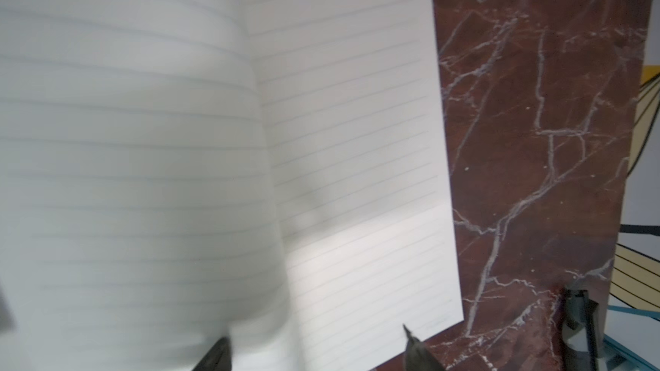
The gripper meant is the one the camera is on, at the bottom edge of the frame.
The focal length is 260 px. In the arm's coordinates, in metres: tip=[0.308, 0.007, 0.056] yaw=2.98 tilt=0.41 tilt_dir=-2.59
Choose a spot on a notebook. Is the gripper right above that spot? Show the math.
Notebook: at (304, 245)
Where the gripper would land: (293, 290)
Offset right in the picture ≈ 0.006 m
Offset up in the picture ≈ 0.023 m
Picture right, in the arm's axes = (cos(yaw), sin(yaw)) = (cos(2.98), sin(2.98)) = (-0.987, 0.161)
Picture up, in the arm's axes = (-sin(yaw), cos(yaw)) = (-0.161, -0.987)
Move = offset right · picture right + offset up · picture up = 0.006 · (-0.987, 0.161) + 0.023 · (-0.161, -0.987) = (-0.010, -0.022) m
Target = tip + move = (0.308, 0.007) + (-0.010, -0.022) = (0.298, -0.015) m
Length of the move = √((-0.010)² + (-0.022)²) = 0.024 m
Lined up (within 0.02 m)? 0.024 ≥ 0.02, so no
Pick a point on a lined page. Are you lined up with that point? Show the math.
Lined page: at (344, 52)
Where the gripper would land: (293, 290)
Offset right in the picture ≈ 0.023 m
Offset up in the picture ≈ 0.108 m
Picture right, in the arm's axes = (cos(yaw), sin(yaw)) = (cos(2.98), sin(2.98)) = (-0.987, 0.161)
Picture up, in the arm's axes = (-sin(yaw), cos(yaw)) = (-0.161, -0.987)
Move = offset right · picture right + offset up · picture up = 0.023 · (-0.987, 0.161) + 0.108 · (-0.161, -0.987) = (-0.040, -0.103) m
Target = tip + move = (0.308, 0.007) + (-0.040, -0.103) = (0.268, -0.096) m
Length of the move = √((-0.040)² + (-0.103)²) = 0.110 m
Lined up (within 0.02 m)? 0.110 ≥ 0.02, so no
